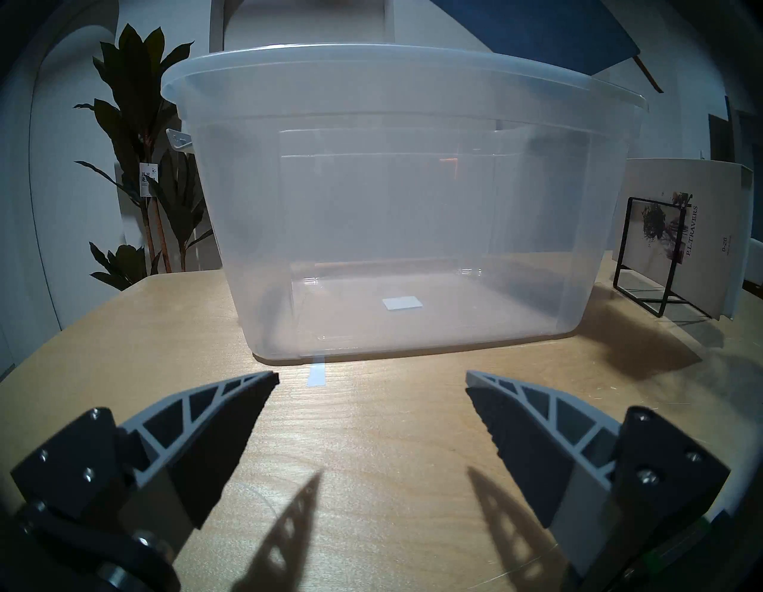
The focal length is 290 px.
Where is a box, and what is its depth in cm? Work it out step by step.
Location: (412, 197)
Edge pixels: (402, 45), (423, 352)
Apparent size = √((423 − 402)² + (352 − 45)²) = 308 px
Actual size ≈ 23.3 cm
Depth = focal length × actual size ÷ apparent size = 290 × 23.3 ÷ 308 = 21.9 cm
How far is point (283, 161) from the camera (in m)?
0.184
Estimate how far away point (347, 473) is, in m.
0.154
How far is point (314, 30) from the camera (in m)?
1.180
